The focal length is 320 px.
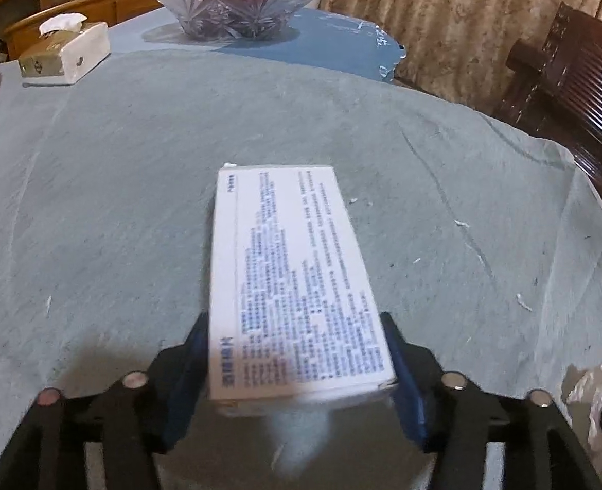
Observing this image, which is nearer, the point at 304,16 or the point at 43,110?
the point at 43,110

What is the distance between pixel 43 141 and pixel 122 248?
164 millimetres

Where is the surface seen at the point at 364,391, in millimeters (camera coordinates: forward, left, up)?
(84, -18, -42)

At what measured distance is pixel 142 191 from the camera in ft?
0.549

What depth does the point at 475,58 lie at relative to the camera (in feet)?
4.742

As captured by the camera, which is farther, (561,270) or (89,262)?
(561,270)

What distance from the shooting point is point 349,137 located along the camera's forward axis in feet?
0.732

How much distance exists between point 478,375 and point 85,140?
0.296 metres

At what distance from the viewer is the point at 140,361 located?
0.358ft

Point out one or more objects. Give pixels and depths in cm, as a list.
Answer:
- white carton box (293, 274): 10.8 cm
- tissue box (67, 50): 23.8 cm
- blue-grey towel (87, 223): 14.8 cm

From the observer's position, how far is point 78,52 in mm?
257

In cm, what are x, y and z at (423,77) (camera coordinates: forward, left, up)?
(174.9, -80.0, 108.6)

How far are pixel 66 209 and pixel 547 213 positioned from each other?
1.163 feet

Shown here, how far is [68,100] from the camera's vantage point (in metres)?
0.237

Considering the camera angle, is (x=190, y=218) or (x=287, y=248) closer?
(x=287, y=248)

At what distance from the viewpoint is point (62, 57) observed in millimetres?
236

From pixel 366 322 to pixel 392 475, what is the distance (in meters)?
0.064

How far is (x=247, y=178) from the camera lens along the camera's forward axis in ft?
0.455
